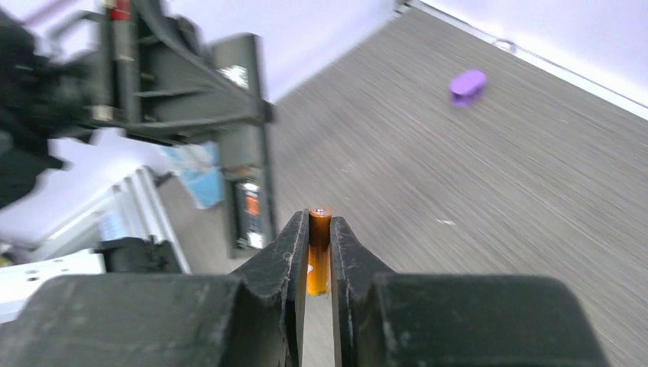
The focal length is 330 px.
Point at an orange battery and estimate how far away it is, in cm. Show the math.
Position in the image: (318, 213)
Edges: (318, 295), (320, 208)
Size in pixels = √((320 − 318)² + (295 − 208)²) = 87 px
Real size ≈ 4.0 cm
Depth = focal length × real size ÷ size in pixels = 330 × 4.0 ÷ 87 = 15.2 cm
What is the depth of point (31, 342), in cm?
3.0
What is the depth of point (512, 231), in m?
0.462
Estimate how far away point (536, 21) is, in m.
0.579
